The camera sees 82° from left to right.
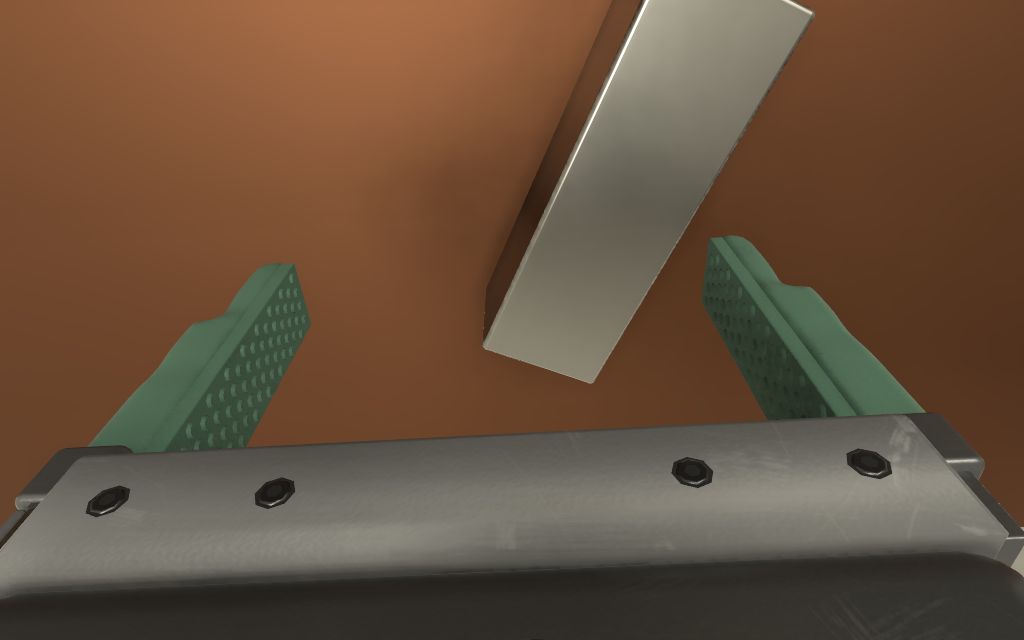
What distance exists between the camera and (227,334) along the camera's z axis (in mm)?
129

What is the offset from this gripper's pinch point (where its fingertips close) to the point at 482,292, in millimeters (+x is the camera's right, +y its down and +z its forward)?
(-11, -2, 116)

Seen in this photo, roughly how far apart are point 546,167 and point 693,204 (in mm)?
59

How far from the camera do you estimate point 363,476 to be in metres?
0.073

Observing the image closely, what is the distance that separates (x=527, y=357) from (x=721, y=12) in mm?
136

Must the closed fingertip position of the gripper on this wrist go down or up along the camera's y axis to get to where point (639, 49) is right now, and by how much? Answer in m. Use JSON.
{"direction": "up", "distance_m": 0.071}

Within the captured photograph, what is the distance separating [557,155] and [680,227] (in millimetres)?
51

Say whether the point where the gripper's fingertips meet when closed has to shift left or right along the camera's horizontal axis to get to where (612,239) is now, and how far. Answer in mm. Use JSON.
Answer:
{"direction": "right", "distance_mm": 39}

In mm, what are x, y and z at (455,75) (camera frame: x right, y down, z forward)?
(-22, -95, 228)

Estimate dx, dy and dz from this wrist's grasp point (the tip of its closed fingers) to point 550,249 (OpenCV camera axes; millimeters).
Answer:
(17, -15, 49)

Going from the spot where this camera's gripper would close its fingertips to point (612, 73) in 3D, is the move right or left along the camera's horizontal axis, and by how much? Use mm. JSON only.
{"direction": "right", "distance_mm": 34}

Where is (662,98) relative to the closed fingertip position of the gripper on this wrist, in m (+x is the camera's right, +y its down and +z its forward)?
(0.050, -0.059, 0.022)

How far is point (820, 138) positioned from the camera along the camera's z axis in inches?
9.52

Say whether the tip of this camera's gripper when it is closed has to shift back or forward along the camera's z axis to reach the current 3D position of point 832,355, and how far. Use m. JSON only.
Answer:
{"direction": "back", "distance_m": 0.056}

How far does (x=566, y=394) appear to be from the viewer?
312mm

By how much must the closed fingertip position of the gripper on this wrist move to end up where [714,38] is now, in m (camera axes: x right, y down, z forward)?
(0.063, -0.074, 0.013)

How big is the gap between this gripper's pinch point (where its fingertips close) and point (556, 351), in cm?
7.9

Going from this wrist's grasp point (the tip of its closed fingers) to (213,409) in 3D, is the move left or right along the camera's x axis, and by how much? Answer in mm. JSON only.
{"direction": "left", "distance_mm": 56}

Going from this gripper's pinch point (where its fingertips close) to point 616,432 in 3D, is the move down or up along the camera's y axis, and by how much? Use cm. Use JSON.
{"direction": "down", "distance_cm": 2.5}

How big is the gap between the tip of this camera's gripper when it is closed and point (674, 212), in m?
0.078
